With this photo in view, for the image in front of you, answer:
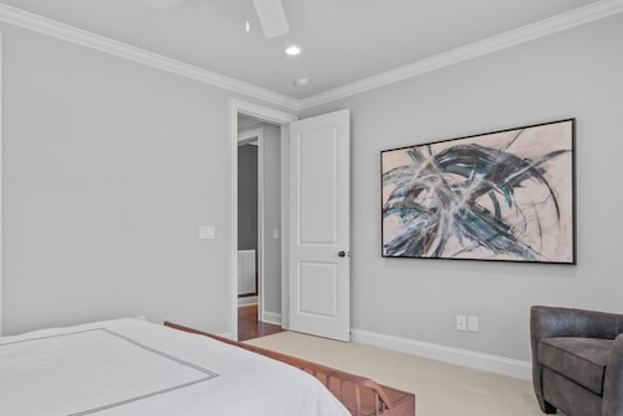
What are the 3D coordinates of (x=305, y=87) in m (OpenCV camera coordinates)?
(-0.07, -1.21, 4.38)

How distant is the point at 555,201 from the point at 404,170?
1215 mm

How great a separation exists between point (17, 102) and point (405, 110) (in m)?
3.04

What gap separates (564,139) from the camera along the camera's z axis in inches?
122

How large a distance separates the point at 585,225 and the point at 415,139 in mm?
1466

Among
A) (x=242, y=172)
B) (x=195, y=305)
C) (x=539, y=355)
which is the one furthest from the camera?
(x=242, y=172)

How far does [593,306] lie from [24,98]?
4016mm

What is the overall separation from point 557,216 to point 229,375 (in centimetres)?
263

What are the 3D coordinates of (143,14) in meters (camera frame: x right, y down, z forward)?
(-1.13, -1.30, 2.87)

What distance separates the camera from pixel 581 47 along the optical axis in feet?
10.2

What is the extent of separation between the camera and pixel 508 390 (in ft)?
9.79

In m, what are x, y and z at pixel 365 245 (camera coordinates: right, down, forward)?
(0.52, 0.37, 4.22)

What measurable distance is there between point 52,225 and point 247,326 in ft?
8.73

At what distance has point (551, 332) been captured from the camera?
2.58m

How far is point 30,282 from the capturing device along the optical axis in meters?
2.73

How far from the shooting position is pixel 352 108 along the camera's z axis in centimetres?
439

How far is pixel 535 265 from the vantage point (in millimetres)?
3223

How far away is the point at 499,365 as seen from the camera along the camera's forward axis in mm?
3335

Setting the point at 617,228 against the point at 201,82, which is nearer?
the point at 617,228

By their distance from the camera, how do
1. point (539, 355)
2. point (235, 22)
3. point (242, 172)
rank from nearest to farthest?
point (539, 355), point (235, 22), point (242, 172)

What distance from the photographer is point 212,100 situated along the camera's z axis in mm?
3977

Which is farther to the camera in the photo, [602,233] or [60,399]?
[602,233]
